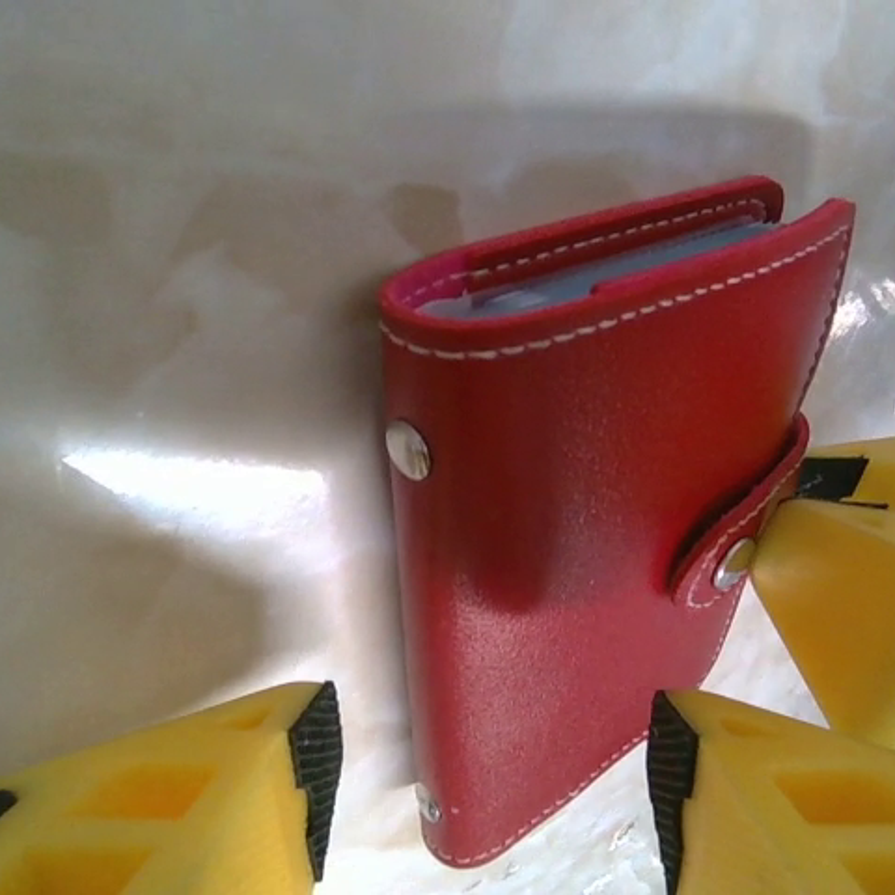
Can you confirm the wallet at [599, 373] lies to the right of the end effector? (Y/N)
Y.
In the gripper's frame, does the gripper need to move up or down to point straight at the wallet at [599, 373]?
Up.
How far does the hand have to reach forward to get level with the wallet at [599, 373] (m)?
0.006 meters.
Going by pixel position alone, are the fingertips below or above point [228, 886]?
Above.
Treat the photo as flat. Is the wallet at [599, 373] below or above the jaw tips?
Above.
